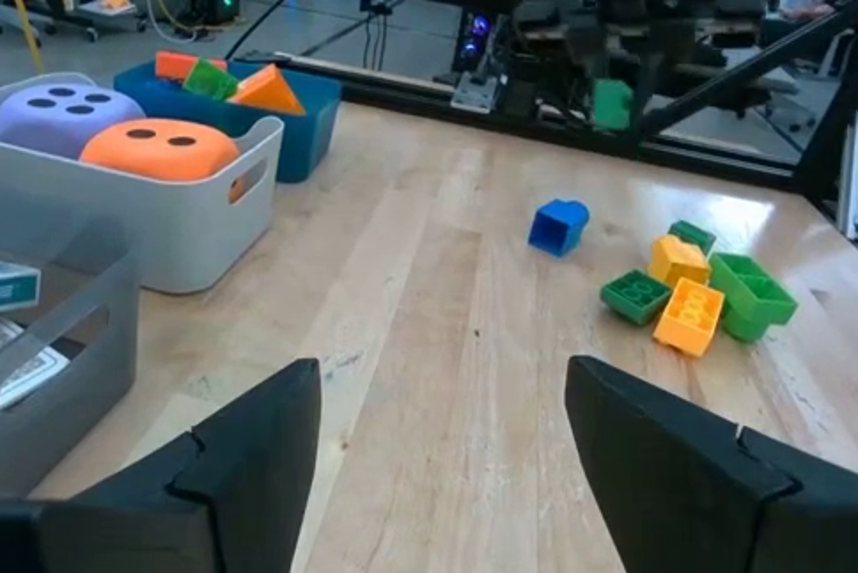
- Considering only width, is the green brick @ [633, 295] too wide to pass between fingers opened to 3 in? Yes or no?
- no
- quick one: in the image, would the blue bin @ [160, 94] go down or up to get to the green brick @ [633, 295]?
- down
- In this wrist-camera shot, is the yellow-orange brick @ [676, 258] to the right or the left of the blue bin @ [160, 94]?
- right
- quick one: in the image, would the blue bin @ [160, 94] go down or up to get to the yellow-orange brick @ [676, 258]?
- down
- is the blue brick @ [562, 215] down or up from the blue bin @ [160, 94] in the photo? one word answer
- down
